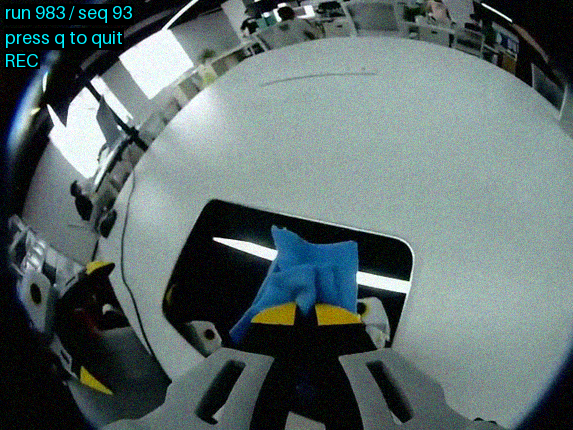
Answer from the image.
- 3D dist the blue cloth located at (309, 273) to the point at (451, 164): 0.183m
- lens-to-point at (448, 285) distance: 0.102m
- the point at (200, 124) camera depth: 0.378m
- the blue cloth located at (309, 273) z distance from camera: 0.108m
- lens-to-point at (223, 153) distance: 0.264m
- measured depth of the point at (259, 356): 0.056m
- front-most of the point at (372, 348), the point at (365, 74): the point at (372, 348)
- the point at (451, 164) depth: 0.143m
